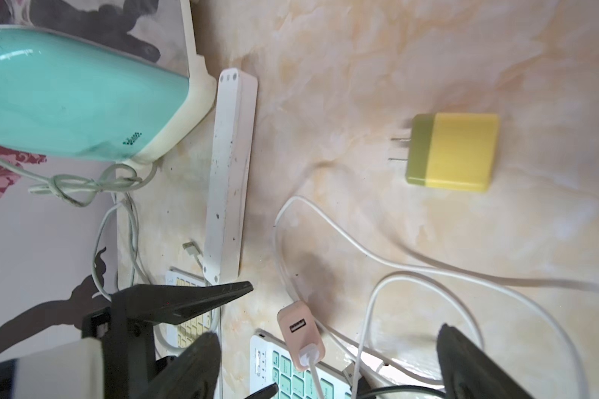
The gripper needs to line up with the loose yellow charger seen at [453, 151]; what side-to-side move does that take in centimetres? Right 7.3 centimetres
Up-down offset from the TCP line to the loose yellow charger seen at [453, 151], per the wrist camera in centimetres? Up 4.6 centimetres
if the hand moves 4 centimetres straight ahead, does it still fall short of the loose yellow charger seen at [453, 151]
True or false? True
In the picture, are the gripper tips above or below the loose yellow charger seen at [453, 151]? Below
